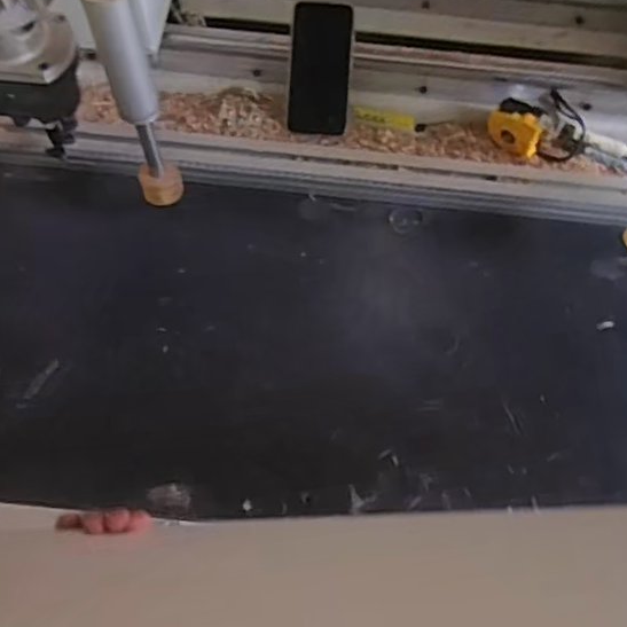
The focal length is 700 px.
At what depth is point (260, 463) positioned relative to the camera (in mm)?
683

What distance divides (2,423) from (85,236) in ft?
0.710

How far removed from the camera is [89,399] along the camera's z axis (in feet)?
2.332

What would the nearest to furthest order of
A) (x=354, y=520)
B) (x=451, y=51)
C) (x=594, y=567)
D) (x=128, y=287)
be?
1. (x=594, y=567)
2. (x=354, y=520)
3. (x=128, y=287)
4. (x=451, y=51)

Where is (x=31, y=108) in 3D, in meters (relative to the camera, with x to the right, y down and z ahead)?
(-0.263, -0.191, 0.667)

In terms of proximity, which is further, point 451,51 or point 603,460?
point 451,51

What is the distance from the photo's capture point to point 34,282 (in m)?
0.759

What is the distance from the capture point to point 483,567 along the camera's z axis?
61.2cm

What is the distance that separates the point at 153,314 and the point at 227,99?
0.938ft

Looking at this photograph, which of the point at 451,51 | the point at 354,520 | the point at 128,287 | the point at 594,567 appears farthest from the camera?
the point at 451,51

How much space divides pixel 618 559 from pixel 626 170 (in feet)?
1.540

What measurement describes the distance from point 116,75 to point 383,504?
1.482 feet

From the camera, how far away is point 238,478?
26.59 inches

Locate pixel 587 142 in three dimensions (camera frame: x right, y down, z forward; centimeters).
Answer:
(32.7, -20.4, 83.3)

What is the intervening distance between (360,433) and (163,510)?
0.667 ft

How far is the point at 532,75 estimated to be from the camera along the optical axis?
856 millimetres

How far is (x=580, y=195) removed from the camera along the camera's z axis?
802 mm

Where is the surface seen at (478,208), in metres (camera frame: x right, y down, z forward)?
(0.190, -0.121, 0.805)

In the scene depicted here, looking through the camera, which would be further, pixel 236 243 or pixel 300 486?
pixel 236 243

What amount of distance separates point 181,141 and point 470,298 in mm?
374

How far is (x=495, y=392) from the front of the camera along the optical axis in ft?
2.361

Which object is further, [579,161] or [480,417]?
[579,161]

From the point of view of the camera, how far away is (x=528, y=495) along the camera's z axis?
26.45 inches
